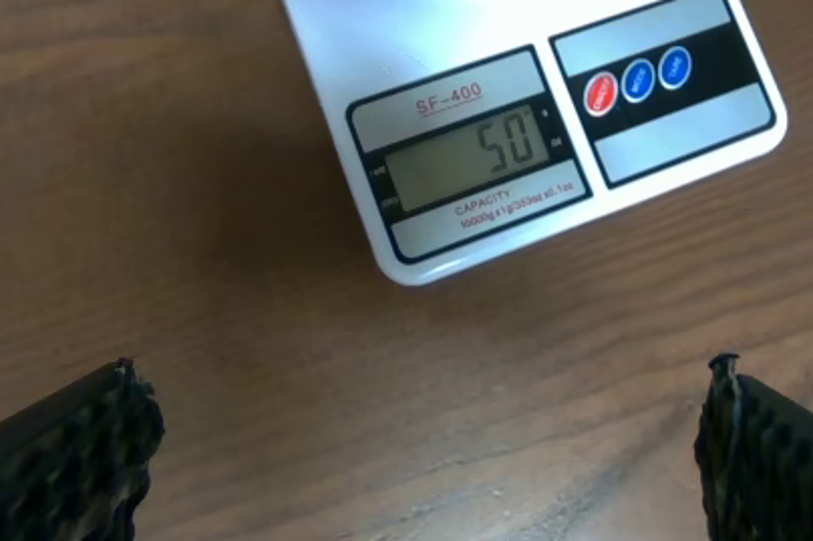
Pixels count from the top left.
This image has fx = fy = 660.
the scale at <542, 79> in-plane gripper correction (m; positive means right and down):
(+0.037, -0.006)
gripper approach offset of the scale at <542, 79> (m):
0.143
